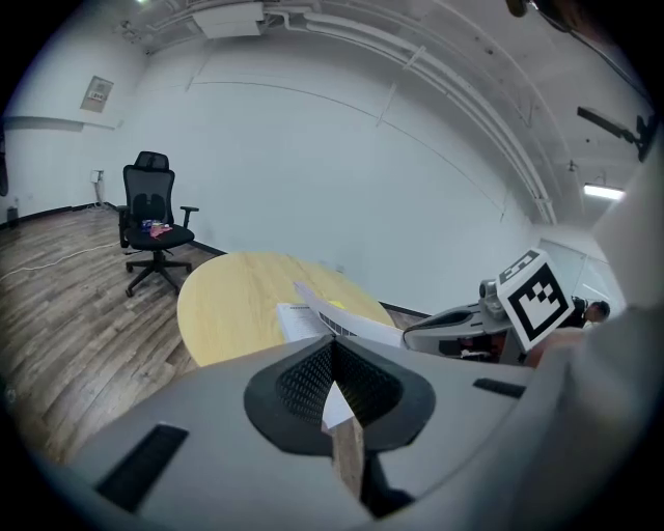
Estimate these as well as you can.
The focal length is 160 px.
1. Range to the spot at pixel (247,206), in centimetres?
160
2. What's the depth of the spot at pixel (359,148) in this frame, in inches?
58
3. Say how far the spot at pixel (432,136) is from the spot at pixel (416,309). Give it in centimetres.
247
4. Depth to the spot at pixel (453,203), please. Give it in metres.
1.75
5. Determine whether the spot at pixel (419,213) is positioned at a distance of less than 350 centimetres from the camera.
Yes.
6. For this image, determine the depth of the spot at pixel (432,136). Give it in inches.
57
